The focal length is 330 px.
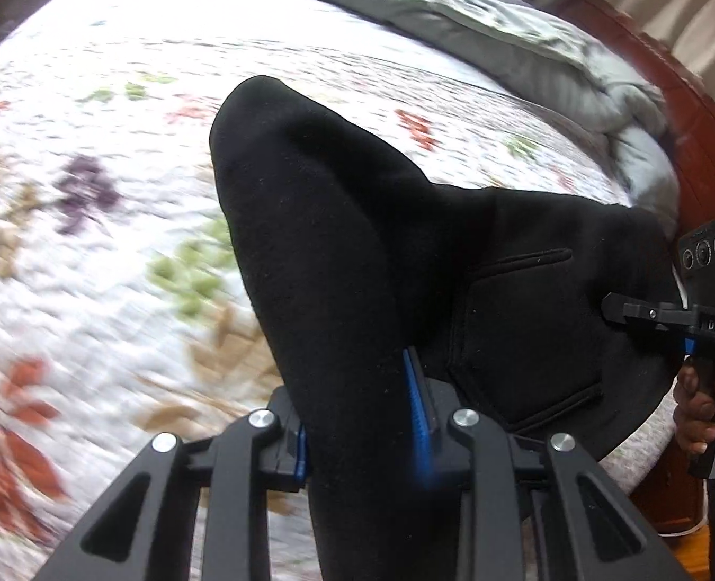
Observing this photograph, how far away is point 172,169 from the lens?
23.5 cm

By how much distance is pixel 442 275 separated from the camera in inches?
6.04

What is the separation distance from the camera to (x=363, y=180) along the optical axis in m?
0.132

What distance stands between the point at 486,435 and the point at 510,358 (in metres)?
0.098

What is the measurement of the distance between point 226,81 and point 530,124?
0.607m

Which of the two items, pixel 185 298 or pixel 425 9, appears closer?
pixel 185 298

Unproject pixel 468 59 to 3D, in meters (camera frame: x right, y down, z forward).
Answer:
(0.284, -0.590, 0.644)

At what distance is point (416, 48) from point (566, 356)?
0.739 meters

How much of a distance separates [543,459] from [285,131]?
0.136m

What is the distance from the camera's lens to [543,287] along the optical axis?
0.590 feet

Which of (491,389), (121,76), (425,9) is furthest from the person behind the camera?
(425,9)

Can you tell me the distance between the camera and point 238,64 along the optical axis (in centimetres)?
35.0

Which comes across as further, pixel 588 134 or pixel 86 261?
pixel 588 134

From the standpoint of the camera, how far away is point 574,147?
2.068ft

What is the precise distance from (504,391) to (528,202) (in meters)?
0.126

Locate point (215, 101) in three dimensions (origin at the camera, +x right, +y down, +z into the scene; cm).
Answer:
(-16.0, -20.9, 29.5)

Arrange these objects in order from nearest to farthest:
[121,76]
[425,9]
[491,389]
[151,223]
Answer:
[491,389] → [151,223] → [121,76] → [425,9]

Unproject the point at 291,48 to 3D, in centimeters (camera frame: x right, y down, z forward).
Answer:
(-11.1, -39.7, 42.1)

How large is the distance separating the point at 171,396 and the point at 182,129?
24.6cm

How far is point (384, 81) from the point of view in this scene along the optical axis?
1.476ft

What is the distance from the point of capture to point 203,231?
0.737 feet

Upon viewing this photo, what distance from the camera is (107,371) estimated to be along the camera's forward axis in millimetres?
155

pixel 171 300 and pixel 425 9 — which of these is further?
pixel 425 9
